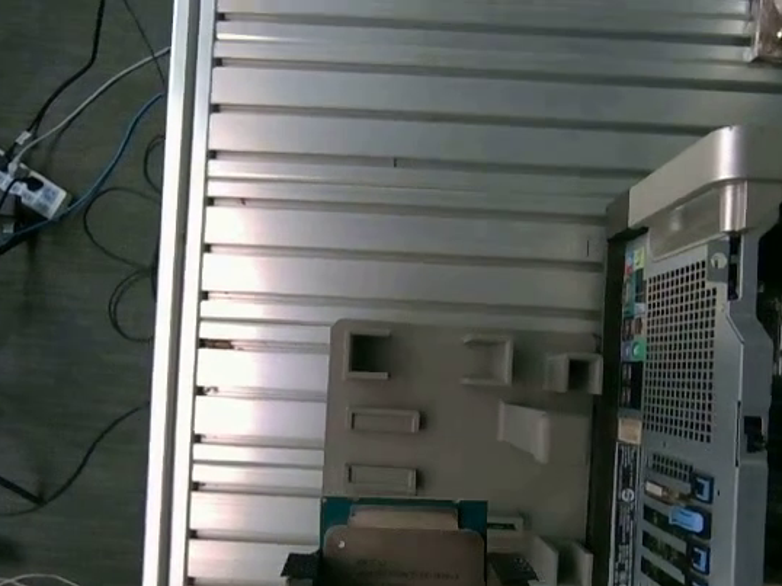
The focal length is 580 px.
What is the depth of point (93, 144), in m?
1.32
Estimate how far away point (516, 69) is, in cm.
48.0
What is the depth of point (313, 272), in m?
0.48
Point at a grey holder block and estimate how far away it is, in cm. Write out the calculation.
Position in the image: (569, 371)
Opposite edges: (545, 374), (602, 374)
Span in the image = 602 - 545 = 57 px
Actual span ≈ 4.3 cm
Distance = focal length × actual span / span in the image = 580 × 4.3 / 57 = 43.8 cm
